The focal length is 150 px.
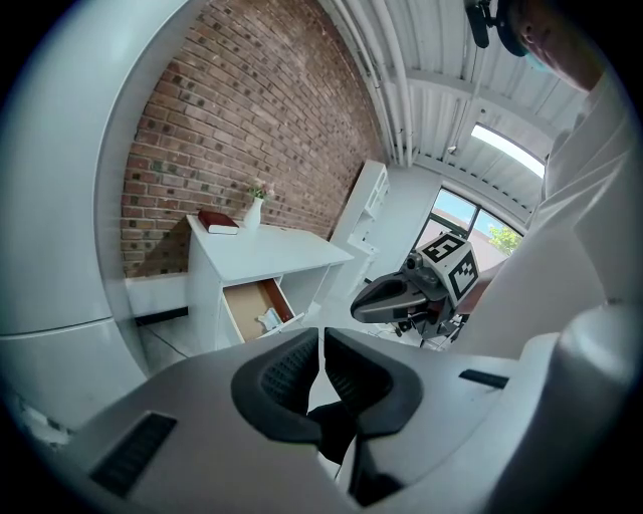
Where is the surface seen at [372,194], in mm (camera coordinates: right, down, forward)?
(697, -889, 2076)

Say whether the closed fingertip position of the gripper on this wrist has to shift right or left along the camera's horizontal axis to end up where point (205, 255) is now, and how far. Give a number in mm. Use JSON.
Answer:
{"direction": "left", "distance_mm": 499}

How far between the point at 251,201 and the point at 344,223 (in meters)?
1.475

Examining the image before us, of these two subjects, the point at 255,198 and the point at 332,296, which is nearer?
the point at 255,198

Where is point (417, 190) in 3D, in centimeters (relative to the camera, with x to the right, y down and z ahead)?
(204.4, -142.7, 288.7)

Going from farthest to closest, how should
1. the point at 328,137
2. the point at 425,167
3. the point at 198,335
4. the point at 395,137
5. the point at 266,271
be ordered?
the point at 425,167 → the point at 395,137 → the point at 328,137 → the point at 198,335 → the point at 266,271

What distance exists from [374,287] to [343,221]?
2.115 meters

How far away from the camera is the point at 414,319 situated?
211 mm

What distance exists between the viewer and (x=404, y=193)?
300.9 cm

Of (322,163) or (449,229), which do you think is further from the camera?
(449,229)

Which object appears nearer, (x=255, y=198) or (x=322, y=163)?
(x=255, y=198)

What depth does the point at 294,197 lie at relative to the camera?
1.416m

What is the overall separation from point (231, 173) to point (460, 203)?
4284 mm

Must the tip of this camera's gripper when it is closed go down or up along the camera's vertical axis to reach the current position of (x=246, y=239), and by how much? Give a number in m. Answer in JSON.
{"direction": "up", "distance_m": 0.141}

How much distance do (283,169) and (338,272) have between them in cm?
112.4

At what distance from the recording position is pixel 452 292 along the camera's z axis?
0.162 metres

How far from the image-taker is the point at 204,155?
632mm

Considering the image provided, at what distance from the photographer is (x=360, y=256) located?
2162 mm

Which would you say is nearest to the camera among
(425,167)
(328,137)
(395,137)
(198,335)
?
(198,335)

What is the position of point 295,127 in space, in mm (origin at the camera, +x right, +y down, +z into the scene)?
(-230, -1017, 992)

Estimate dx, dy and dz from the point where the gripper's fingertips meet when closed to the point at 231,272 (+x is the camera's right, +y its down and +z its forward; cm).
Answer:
(-33.5, 0.9, 37.2)

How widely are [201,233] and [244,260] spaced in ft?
0.924

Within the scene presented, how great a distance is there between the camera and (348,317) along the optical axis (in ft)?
6.246

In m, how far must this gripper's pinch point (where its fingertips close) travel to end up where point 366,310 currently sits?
0.106

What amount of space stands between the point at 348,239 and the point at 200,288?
76.00 inches

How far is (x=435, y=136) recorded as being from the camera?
6.215 feet

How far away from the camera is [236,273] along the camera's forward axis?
49.1 centimetres
